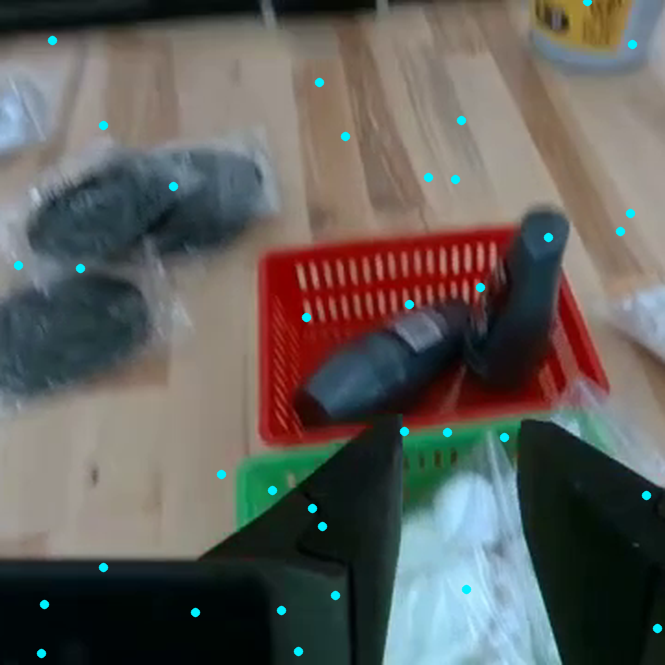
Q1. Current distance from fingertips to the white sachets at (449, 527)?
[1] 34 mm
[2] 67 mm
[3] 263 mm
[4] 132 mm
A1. 4

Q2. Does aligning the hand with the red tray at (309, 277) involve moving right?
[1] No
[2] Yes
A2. 1

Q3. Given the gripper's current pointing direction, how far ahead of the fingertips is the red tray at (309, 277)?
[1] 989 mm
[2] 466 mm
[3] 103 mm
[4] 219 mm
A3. 4

